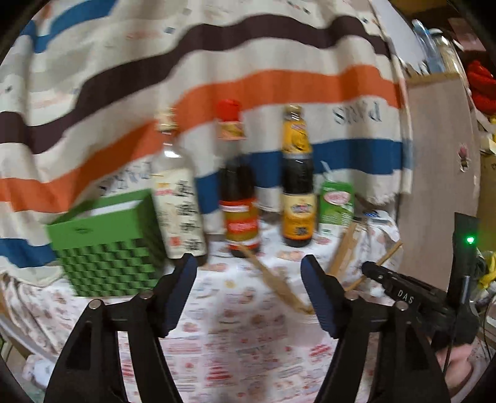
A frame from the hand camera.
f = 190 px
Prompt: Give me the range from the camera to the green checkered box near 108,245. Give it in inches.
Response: Approx. 7.9 in

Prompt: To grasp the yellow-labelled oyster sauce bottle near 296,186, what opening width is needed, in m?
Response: Approx. 0.054 m

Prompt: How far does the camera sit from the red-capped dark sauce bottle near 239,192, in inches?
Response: Approx. 11.5 in

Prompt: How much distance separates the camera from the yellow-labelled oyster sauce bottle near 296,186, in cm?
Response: Approx. 30.3 cm

